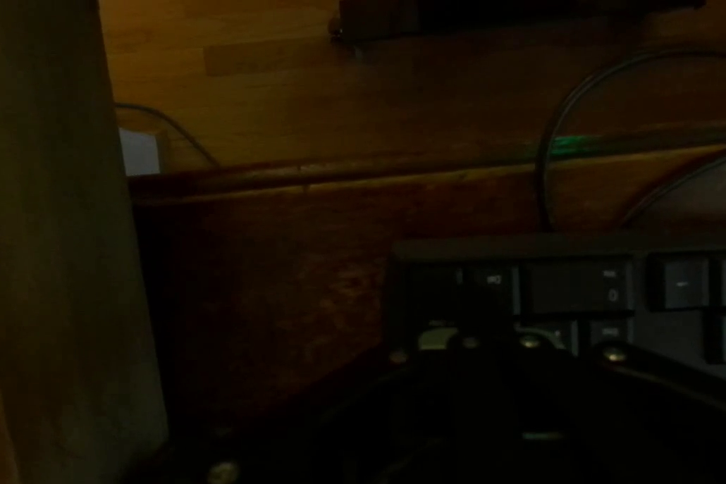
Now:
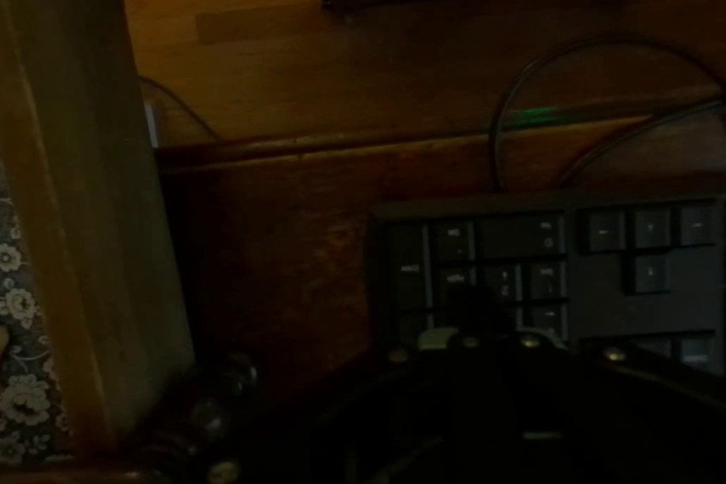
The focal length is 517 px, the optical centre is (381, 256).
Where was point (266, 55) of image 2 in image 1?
[274, 87]
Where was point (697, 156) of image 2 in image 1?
out of view
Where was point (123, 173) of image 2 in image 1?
[82, 205]
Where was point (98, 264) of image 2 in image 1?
[34, 324]
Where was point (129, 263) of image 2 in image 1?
[83, 319]
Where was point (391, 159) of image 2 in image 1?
[415, 192]
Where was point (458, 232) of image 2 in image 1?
[500, 279]
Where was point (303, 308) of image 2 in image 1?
[304, 371]
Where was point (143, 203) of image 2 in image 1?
[108, 242]
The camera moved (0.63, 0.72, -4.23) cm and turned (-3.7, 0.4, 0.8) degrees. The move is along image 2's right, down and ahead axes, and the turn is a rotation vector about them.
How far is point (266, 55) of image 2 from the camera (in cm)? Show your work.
Match in image 1: (274, 87)
Lens distortion: small
With the camera's turn undone = (274, 87) rotated by (3.7, -0.4, -0.8) degrees = (265, 51)
Parallax in y = 51 − 55 = -4 px, too small to triangulate
Estimated depth ≈ 108.5 cm
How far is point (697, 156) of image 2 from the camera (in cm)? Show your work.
Match in image 1: out of view, so can't triangulate
Estimated depth ≈ 23.1 cm
